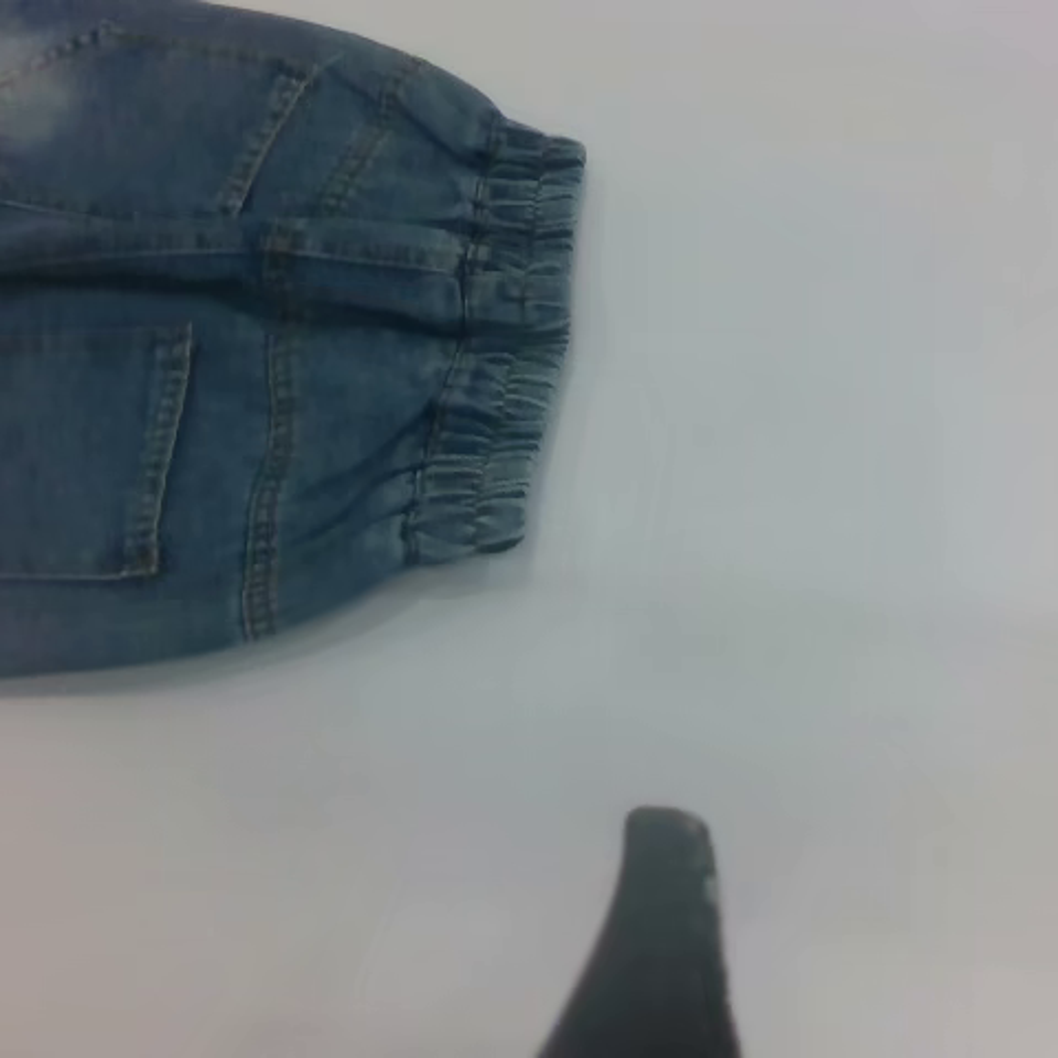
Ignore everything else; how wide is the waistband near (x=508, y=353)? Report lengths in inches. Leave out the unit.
1.5

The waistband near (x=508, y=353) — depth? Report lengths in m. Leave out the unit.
0.507

